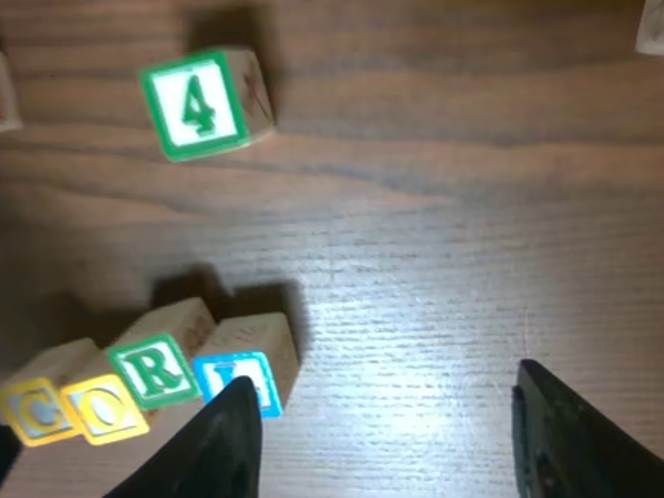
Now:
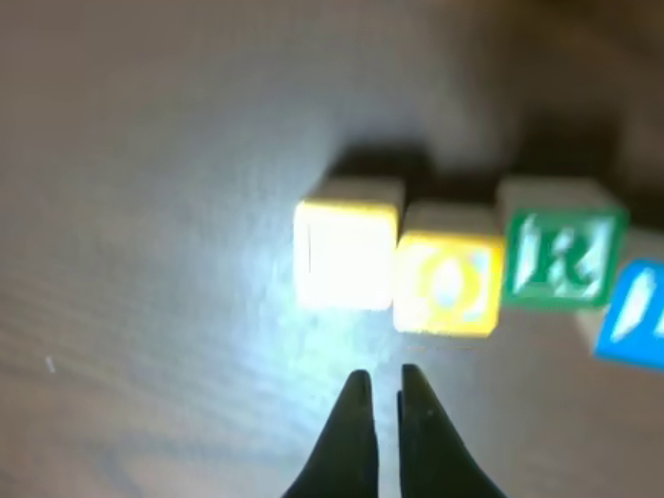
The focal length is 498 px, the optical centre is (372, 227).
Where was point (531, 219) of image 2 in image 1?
[120, 353]
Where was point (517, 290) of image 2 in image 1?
[144, 396]
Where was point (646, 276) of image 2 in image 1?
[208, 364]
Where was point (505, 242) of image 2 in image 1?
[116, 372]
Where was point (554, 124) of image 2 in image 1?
[155, 266]
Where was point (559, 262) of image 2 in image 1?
[152, 374]
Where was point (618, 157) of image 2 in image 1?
[206, 271]
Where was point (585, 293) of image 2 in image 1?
[180, 387]
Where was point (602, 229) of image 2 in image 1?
[162, 345]
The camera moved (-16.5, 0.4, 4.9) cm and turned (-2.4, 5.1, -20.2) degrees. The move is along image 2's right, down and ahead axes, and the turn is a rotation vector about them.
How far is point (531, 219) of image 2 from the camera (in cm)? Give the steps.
In image 1: (120, 353)
Lens distortion: small
With the camera's turn undone = (120, 353) rotated by (2.4, -5.1, 20.2) degrees = (38, 231)
Parallax in x = 38 - 531 = -493 px
Pixels from centre = 38 - 372 = -334 px
Depth = (focal length × move right - pixels from centre × move ahead) / parallax = (498 × (-16.5) - (-334) × 4.9) / (-493) = (-8217 - (-1636.6)) / (-493) = -6580.4 / (-493) = 13.3 cm
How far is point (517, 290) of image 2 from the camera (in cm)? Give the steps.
In image 1: (144, 396)
Lens distortion: small
With the camera's turn undone = (144, 396) rotated by (2.4, -5.1, 20.2) degrees = (48, 281)
Parallax in x = 48 - 517 = -469 px
Pixels from centre = 48 - 372 = -324 px
Depth = (focal length × move right - pixels from centre × move ahead) / parallax = (498 × (-16.5) - (-324) × 4.9) / (-469) = (-8217 - (-1587.6)) / (-469) = -6629.4 / (-469) = 14.1 cm
